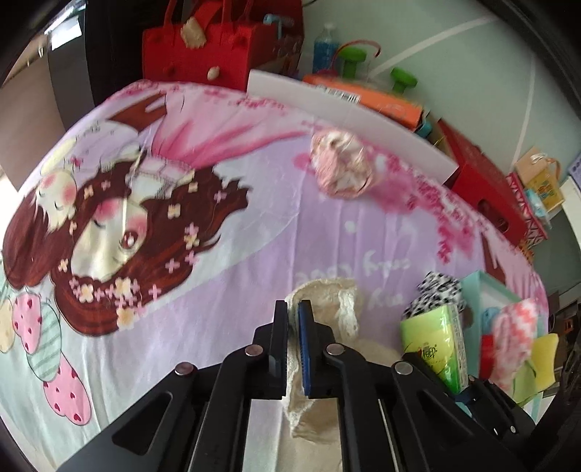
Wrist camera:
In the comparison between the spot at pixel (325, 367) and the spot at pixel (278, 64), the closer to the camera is the spot at pixel (325, 367).
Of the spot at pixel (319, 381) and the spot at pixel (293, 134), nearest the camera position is the spot at pixel (319, 381).
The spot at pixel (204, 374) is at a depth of 6.8cm.
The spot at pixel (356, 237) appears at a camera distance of 20.8cm.
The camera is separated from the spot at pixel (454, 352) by 10.4cm.
